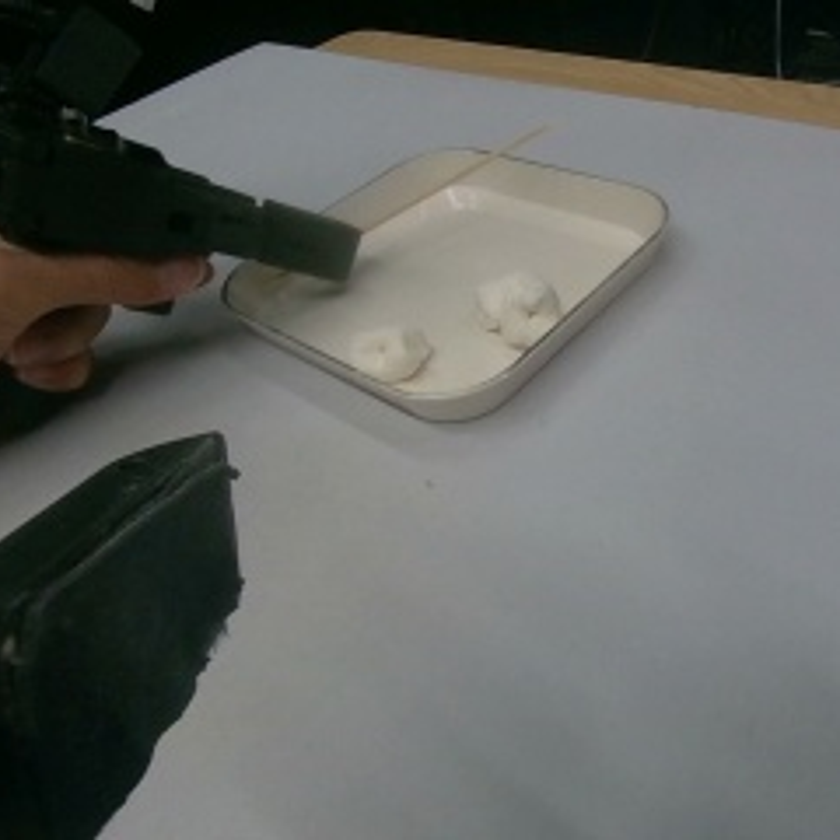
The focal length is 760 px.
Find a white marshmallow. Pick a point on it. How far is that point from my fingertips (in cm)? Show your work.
Where the fingertips would meet: pixel (587, 463), depth: about 11.2 cm
White marshmallow: pixel (390, 348), depth: about 27.8 cm
Ahead = object depth - fingertip depth = 27.8 - 11.2 = 16.6 cm
Right of the fingertips: about -5.9 cm
Down from the fingertips: about -3.2 cm
Straight-line distance = sqrt(ahead^2 + right^2 + down^2) = sqrt(16.6^2 + (-5.9)^2 + (-3.2)^2) = 17.9 cm
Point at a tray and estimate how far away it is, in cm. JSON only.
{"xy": [540, 218], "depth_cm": 35.4}
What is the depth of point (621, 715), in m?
0.18
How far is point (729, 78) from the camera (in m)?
0.49
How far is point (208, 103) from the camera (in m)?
0.54
